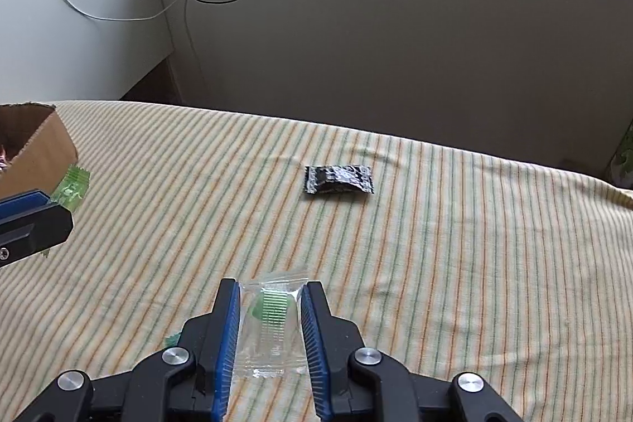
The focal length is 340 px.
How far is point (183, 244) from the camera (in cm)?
23.9
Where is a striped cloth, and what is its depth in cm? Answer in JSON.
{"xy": [522, 275], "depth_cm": 18.8}
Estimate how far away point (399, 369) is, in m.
0.072
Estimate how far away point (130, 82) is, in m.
0.668
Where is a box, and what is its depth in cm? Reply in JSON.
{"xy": [36, 142], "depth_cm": 25.3}
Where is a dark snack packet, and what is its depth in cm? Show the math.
Pixel: (321, 180)
Endpoints: (305, 179), (371, 179)
Span in the image = 371 - 305 = 66 px
Real span ≈ 5.1 cm
Distance from the camera = focal length × real span / span in the image = 340 × 5.1 / 66 = 26.3 cm
